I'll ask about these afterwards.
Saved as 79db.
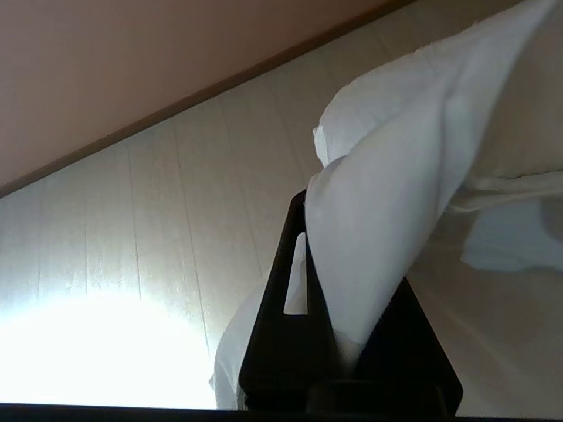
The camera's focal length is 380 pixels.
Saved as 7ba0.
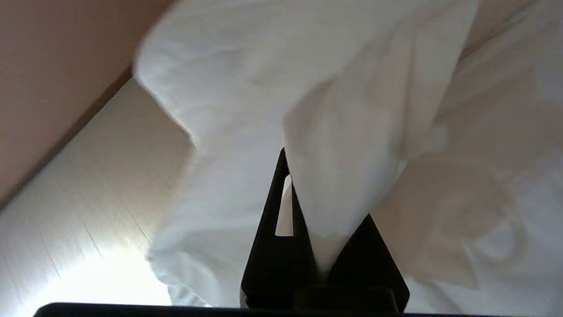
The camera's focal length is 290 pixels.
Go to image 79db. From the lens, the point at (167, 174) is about 1.43 meters away.
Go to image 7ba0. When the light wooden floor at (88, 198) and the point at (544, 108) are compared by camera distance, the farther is the light wooden floor at (88, 198).
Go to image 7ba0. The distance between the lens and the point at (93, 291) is 1.24 meters.
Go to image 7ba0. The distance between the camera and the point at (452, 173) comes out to 0.33 meters.
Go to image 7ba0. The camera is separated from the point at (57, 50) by 1.19 meters.
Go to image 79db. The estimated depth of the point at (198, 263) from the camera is 1.22 meters.
